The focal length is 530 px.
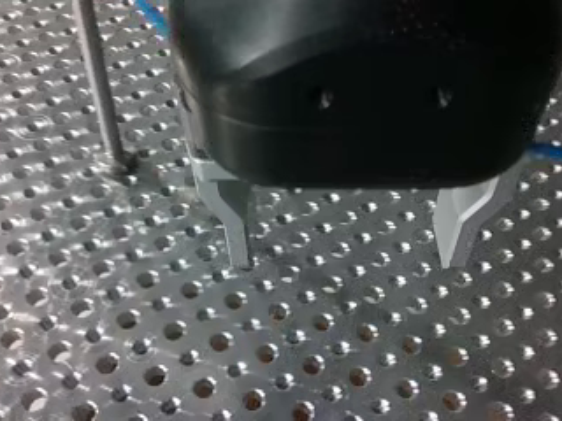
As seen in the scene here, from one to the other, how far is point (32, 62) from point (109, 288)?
161 mm

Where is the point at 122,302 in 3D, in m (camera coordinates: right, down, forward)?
(-0.068, 0.040, 0.233)

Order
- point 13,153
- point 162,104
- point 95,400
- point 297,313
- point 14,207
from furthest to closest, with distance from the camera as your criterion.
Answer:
point 162,104 → point 13,153 → point 14,207 → point 297,313 → point 95,400

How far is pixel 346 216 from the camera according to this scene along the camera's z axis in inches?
10.55

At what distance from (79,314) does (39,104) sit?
5.18 inches

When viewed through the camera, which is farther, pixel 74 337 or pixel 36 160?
pixel 36 160

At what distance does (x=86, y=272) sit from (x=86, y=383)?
50mm

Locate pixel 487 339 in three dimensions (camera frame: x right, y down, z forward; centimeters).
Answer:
(9.2, 5.7, 23.2)

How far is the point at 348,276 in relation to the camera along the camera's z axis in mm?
248

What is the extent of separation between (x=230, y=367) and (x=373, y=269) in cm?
8.0

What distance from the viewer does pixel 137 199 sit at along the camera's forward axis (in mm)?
269

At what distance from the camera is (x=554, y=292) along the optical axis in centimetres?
24.9

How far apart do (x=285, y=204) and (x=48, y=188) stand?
0.115m

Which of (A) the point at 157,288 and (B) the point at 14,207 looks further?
(B) the point at 14,207

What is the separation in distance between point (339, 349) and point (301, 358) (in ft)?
0.056

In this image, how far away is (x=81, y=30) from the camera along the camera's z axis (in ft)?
0.712

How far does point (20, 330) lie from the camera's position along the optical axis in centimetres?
22.3

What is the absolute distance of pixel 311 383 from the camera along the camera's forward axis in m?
0.216

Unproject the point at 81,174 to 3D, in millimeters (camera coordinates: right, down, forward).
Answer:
(-99, -18, 274)

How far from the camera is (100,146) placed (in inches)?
11.24

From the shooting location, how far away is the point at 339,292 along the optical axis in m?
0.242

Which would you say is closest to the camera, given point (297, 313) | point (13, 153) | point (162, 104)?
point (297, 313)

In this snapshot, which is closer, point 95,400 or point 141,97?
point 95,400
